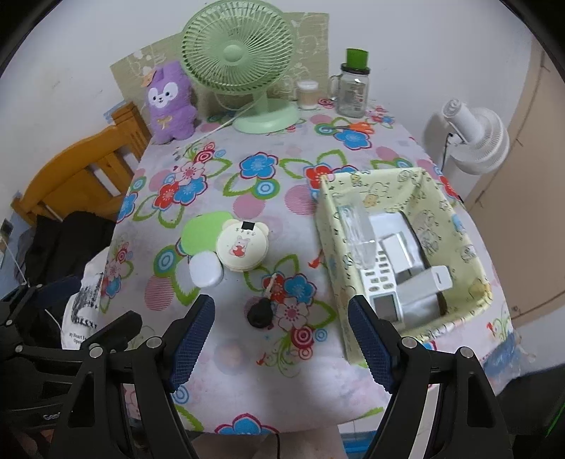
* **the cream bear-shaped case measured width:** 0.073 metres
* **the green lid seen at (356, 63) depth:** 0.350 metres
* **the cream bear-shaped case distance to camera:** 0.298 metres
